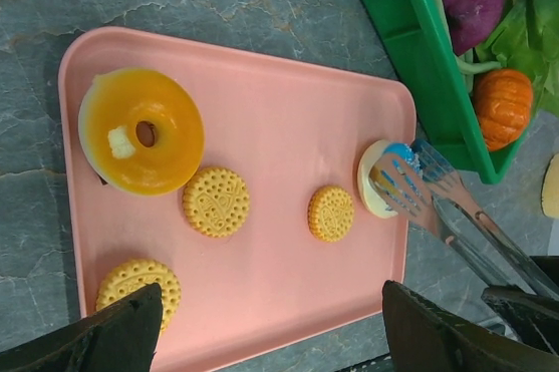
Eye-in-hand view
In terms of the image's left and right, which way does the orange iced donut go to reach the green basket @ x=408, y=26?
right
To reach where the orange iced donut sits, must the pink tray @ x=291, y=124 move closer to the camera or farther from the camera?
closer
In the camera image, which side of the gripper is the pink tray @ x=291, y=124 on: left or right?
right
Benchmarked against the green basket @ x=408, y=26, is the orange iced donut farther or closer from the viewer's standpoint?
closer
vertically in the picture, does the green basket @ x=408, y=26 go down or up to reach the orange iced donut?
down
